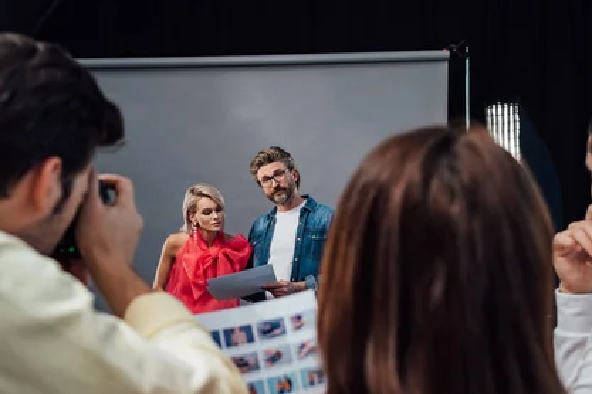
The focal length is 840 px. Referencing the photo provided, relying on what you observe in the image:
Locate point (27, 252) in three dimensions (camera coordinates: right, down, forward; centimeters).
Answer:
(-21, 4, 67)

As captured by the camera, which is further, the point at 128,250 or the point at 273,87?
the point at 273,87

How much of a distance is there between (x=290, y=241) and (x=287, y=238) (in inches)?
0.9

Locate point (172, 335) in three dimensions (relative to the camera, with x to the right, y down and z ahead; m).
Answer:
(-0.11, 0.13, 0.76)

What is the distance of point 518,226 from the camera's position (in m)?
0.65

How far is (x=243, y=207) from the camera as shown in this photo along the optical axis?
4556mm

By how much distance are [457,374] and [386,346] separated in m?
0.06

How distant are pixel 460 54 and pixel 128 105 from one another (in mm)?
1777

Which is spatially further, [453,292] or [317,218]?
[317,218]

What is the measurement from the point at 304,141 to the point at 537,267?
3.91 meters

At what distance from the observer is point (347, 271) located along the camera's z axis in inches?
26.3

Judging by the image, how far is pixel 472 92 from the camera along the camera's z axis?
467 cm

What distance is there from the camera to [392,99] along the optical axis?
4504mm

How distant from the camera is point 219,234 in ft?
14.0

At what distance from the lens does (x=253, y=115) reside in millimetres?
4562

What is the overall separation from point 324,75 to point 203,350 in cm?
387

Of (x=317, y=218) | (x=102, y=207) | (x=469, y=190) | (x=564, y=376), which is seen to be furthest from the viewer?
(x=317, y=218)

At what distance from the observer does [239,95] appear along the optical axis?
4569 millimetres

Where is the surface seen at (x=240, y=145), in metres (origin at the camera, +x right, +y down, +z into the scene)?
(-0.30, -0.28, 4.58)

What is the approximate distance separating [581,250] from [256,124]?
130 inches

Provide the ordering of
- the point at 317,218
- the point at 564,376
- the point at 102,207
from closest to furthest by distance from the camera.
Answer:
the point at 102,207 → the point at 564,376 → the point at 317,218

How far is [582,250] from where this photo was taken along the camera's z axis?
1369mm

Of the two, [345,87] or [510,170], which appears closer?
[510,170]
